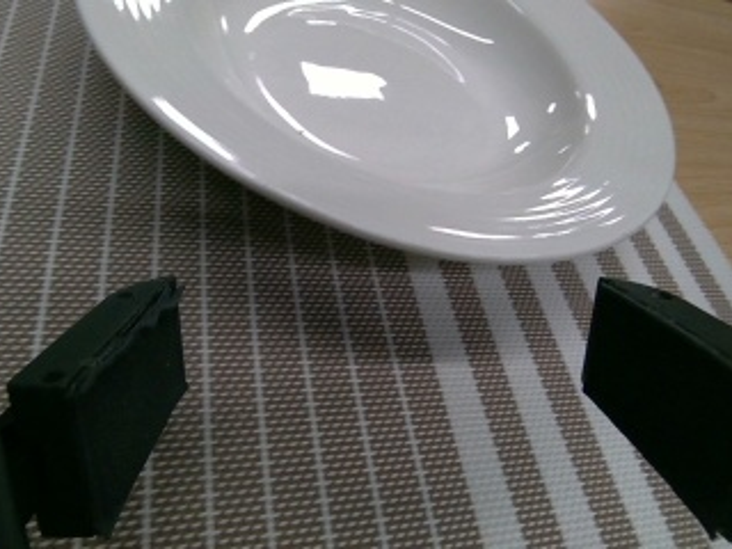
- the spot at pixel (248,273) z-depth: 139 millimetres
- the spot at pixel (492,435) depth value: 136 millimetres
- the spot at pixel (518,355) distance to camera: 154 millimetres
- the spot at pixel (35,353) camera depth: 110 millimetres
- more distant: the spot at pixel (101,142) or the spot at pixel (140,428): the spot at pixel (101,142)
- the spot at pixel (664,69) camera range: 310 millimetres
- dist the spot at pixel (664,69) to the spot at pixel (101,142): 320 millimetres
